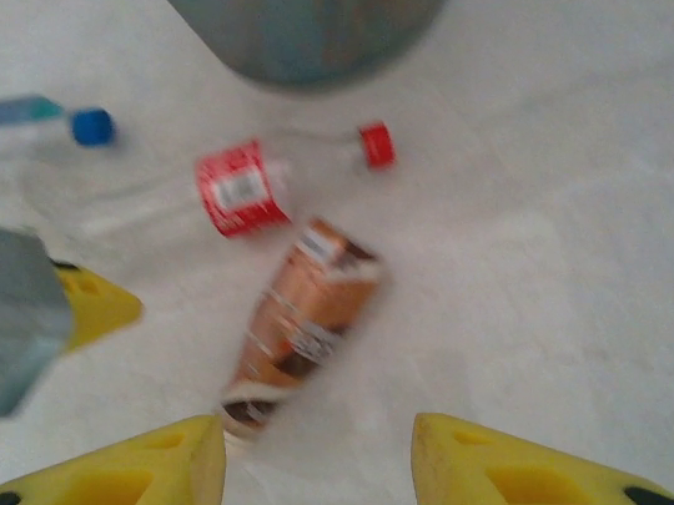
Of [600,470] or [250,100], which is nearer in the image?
[600,470]

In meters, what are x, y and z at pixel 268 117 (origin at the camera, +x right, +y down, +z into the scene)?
(-0.055, -0.108, 0.391)

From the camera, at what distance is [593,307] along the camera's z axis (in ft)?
1.030

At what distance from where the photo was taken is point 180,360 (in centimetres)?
35.9

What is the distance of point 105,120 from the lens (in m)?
0.388

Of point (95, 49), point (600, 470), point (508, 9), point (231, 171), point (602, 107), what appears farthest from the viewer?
point (95, 49)

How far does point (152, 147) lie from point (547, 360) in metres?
0.340

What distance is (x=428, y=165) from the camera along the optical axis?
0.356 m

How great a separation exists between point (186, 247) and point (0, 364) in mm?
262

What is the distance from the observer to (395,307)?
0.337 meters

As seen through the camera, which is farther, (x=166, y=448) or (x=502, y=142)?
(x=502, y=142)

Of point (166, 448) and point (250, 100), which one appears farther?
point (250, 100)

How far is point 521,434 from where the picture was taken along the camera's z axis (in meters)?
0.305

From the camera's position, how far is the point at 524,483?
0.237ft

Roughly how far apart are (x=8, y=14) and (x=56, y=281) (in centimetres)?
50.0

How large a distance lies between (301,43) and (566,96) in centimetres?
18.6

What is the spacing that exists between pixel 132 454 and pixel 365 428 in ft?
0.885

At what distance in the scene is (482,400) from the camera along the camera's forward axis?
31.4 centimetres

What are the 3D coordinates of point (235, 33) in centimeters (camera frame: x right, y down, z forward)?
(-6.8, -14.7, 32.4)

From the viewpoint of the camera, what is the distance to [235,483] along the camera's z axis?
1.085 ft

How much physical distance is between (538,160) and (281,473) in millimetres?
275

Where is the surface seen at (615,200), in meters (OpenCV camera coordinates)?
(0.180, -0.034, 0.326)

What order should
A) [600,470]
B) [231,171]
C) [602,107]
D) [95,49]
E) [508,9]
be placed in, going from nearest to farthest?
[600,470], [231,171], [602,107], [508,9], [95,49]
